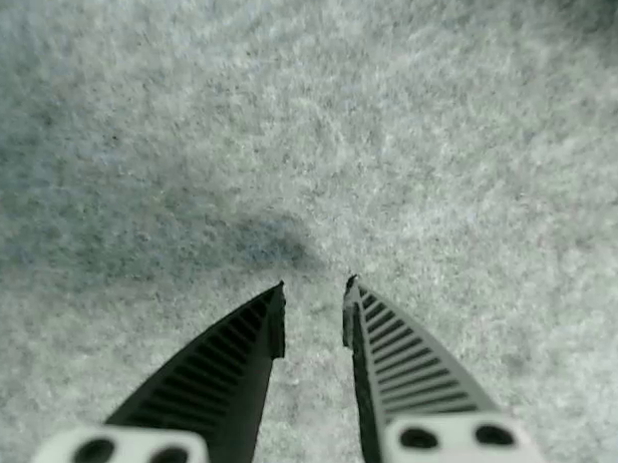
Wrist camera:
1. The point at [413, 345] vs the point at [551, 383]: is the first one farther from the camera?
no
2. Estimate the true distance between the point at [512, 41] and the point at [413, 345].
~0.085 metres
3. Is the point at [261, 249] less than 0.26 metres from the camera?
yes
